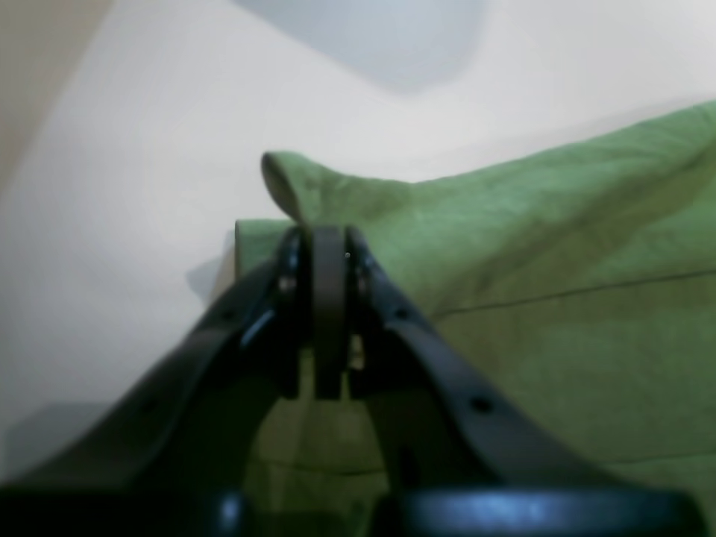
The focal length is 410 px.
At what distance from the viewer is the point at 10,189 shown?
170 mm

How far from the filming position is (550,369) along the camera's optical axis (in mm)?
182

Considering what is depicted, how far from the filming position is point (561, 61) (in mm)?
224

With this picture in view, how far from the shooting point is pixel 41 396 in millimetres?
160

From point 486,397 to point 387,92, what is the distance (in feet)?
0.581

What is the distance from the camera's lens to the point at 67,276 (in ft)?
0.553

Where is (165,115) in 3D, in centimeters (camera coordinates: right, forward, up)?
(-9.2, 18.6, 7.3)

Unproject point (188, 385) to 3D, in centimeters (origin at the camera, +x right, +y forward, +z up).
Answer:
(-2.7, 6.3, -1.9)

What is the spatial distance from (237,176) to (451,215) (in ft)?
0.325

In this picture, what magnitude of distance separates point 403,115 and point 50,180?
171 millimetres

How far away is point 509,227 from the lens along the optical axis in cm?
17.8

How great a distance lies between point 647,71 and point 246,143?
0.217m

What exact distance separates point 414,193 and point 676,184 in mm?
123

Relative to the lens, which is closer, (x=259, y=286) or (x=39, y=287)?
(x=259, y=286)

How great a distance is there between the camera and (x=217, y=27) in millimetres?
196

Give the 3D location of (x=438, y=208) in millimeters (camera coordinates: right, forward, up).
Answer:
(35, 182, 26)

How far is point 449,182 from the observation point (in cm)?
19.3

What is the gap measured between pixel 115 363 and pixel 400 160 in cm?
16.1

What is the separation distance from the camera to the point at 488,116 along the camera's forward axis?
0.698 ft

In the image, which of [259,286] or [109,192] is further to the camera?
[109,192]

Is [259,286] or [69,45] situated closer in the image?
[259,286]
